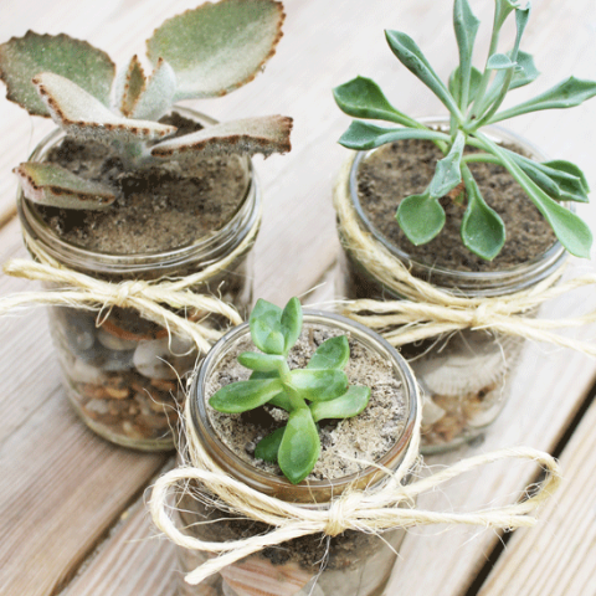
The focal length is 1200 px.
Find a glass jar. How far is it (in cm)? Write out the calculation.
Location: (129, 343)
Edges: (99, 432), (211, 119)
Size in pixels = sqrt((211 - 99)**2 + (432 - 119)**2) = 332 px
True size ~ 12.2 cm
Depth = focal length * true size / size in pixels = 1200 * 12.2 / 332 = 44.1 cm
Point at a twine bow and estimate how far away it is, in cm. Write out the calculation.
Location: (339, 510)
Edges: (153, 514), (555, 488)
Size in pixels = sqrt((555 - 153)**2 + (514 - 488)**2) = 403 px
True size ~ 12.1 cm
Depth = focal length * true size / size in pixels = 1200 * 12.1 / 403 = 36.0 cm
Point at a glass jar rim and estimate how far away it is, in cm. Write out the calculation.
Location: (145, 260)
Edges: (24, 227), (257, 217)
Size in pixels = sqrt((257 - 24)**2 + (227 - 217)**2) = 233 px
True size ~ 8.1 cm
Depth = focal length * true size / size in pixels = 1200 * 8.1 / 233 = 41.7 cm
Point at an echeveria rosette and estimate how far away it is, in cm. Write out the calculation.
Location: (291, 388)
Edges: (273, 306), (308, 472)
Size in pixels = sqrt((308 - 273)**2 + (472 - 306)**2) = 170 px
True size ~ 5.1 cm
Depth = focal length * true size / size in pixels = 1200 * 5.1 / 170 = 36.0 cm
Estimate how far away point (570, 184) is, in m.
0.413
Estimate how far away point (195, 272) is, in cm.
41.9
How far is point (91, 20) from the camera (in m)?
0.584
